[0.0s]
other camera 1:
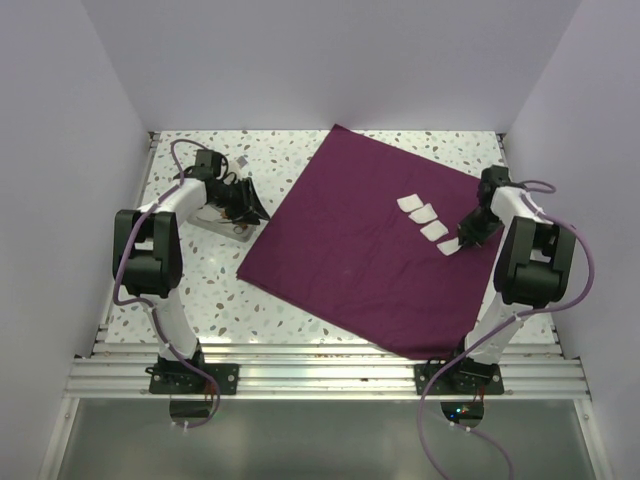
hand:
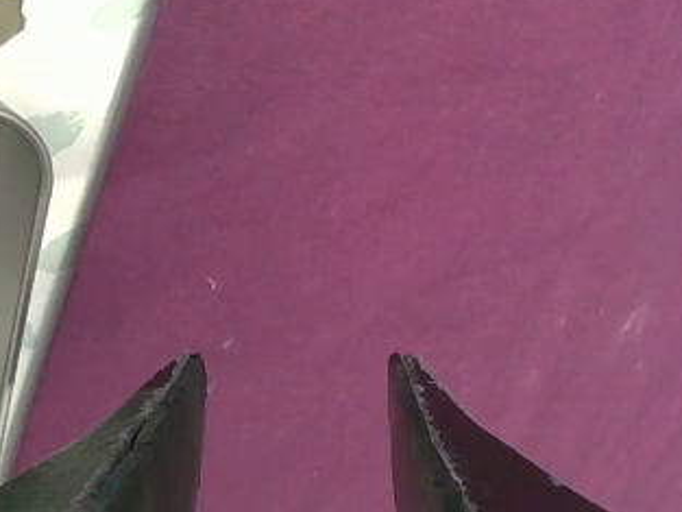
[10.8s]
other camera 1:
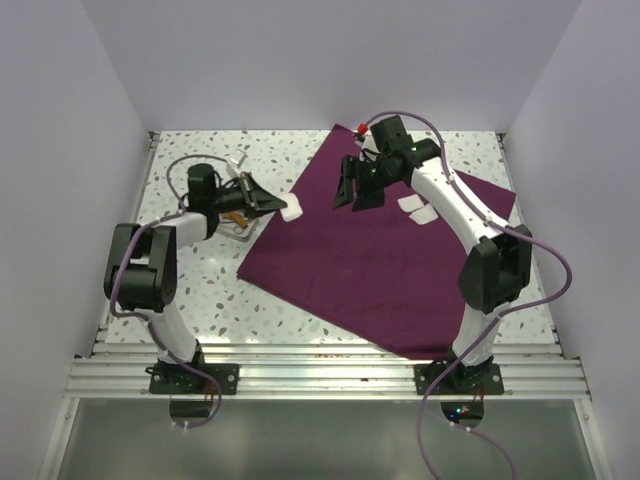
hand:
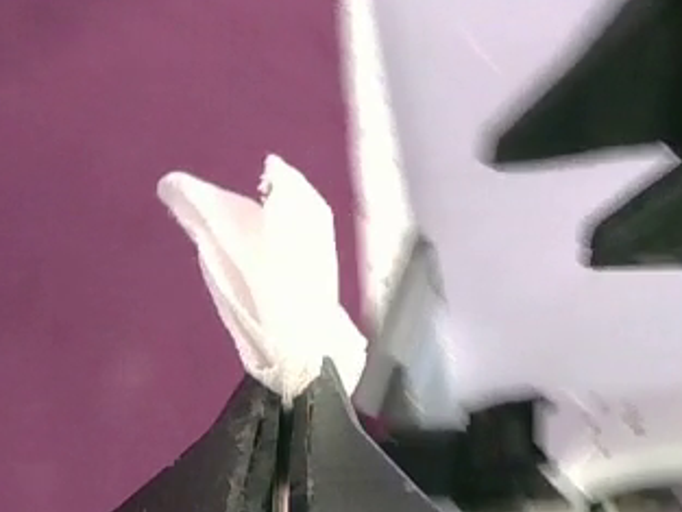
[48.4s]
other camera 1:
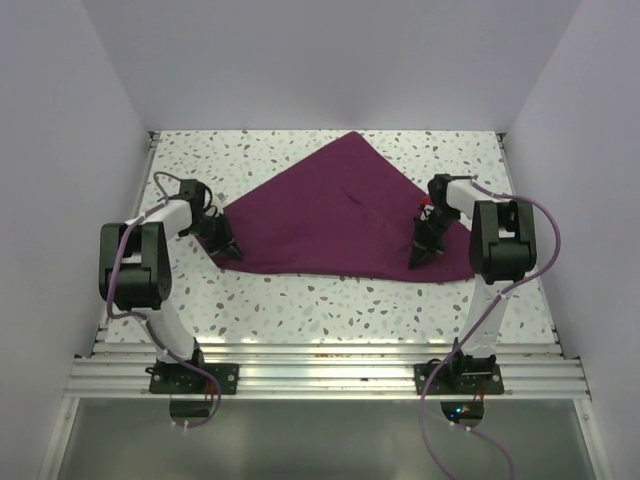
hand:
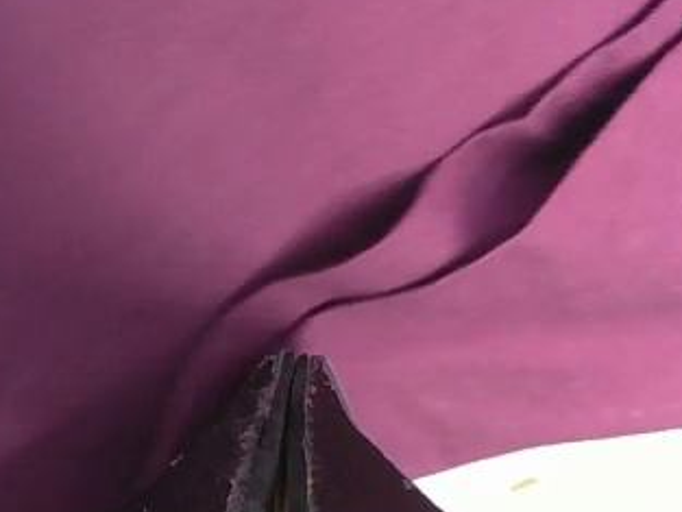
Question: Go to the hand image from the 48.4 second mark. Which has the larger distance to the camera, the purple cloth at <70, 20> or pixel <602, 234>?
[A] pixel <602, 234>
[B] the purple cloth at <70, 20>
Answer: A

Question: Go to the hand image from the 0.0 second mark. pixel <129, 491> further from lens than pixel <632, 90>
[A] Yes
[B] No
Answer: B

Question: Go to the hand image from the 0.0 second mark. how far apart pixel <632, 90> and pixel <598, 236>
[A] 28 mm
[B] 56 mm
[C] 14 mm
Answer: B

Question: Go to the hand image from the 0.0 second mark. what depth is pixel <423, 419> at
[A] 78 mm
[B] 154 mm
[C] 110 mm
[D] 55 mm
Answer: C

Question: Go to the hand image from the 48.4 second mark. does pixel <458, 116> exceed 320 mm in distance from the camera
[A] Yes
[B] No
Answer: B

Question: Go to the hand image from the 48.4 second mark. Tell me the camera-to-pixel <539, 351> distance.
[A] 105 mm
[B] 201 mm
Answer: B

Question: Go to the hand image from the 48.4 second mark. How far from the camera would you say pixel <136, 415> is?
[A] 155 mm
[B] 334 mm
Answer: A

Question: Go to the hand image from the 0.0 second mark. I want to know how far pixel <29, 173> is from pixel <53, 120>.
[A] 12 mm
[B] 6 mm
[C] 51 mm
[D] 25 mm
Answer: D

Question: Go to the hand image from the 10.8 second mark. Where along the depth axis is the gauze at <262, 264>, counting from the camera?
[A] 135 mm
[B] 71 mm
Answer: A

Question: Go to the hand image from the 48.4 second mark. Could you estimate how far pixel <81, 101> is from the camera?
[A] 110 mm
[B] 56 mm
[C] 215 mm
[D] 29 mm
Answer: A

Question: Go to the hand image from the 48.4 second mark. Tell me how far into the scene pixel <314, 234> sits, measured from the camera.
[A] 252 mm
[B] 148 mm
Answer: B

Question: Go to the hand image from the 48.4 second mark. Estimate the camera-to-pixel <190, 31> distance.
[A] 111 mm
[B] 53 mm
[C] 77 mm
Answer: A

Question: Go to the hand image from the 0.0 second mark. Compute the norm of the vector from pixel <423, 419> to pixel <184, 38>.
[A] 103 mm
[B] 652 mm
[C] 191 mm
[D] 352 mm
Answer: A

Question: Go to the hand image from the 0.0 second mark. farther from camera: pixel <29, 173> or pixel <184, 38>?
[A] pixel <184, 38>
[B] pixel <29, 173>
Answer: A

